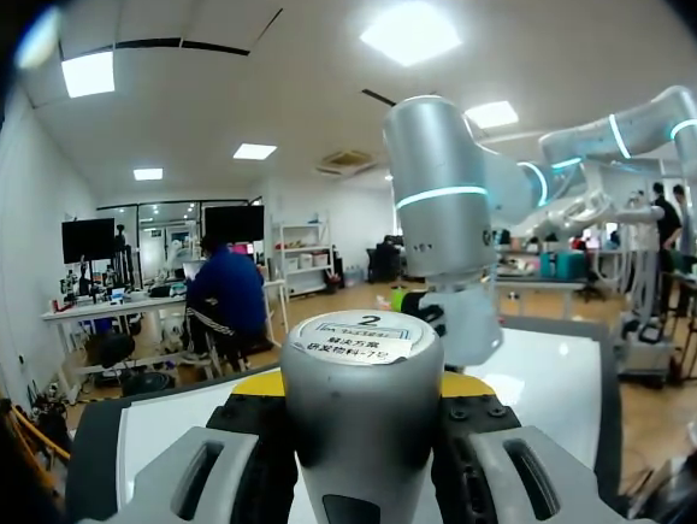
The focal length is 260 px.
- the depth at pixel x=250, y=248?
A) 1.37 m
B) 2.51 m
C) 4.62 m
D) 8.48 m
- B
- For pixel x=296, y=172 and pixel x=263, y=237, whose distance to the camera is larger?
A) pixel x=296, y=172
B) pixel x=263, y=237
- A
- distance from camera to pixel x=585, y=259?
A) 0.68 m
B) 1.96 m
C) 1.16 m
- C
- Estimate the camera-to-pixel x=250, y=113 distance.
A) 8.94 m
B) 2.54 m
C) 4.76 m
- B
